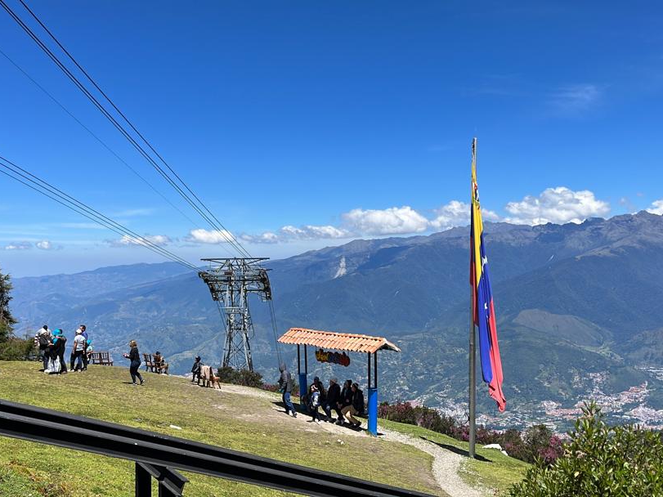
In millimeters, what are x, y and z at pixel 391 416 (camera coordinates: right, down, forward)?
(3483, 9675, 31958)

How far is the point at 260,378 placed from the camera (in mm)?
38259

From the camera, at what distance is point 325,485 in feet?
10.3

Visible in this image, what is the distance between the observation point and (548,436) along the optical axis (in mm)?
31422

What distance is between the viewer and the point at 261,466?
305 centimetres

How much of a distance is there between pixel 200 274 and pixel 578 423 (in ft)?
197

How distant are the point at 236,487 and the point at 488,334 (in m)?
13.2

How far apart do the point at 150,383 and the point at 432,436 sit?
14061 millimetres

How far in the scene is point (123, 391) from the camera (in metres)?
23.2

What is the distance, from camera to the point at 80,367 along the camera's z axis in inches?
1064

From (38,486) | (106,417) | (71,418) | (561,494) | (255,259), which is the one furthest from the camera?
(255,259)

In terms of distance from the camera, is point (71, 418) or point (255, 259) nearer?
point (71, 418)

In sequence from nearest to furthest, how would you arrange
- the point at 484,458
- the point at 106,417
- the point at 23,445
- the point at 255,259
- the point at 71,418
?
1. the point at 71,418
2. the point at 23,445
3. the point at 106,417
4. the point at 484,458
5. the point at 255,259

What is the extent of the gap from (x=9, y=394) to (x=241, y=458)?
17.4 meters

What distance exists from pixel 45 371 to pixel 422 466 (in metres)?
16.4

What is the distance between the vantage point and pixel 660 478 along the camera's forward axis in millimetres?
5071

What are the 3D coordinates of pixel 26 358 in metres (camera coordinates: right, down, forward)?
(-19.93, 7.20, 36.36)

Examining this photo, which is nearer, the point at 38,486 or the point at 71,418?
the point at 71,418

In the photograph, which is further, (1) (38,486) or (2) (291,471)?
(1) (38,486)

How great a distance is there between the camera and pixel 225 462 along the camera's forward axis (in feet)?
9.35

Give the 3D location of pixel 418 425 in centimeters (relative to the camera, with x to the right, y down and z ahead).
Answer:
(485, 991, 3108)

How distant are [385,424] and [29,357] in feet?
81.4

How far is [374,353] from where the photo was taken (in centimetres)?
2424
